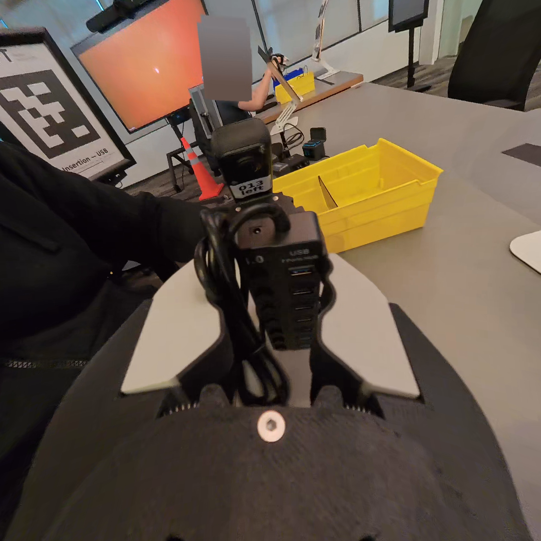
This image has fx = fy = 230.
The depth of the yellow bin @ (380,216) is 373 millimeters.
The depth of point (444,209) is 417 millimeters.
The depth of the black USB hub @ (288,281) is 129 millimeters.
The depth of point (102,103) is 3376 millimeters.
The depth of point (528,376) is 220 millimeters.
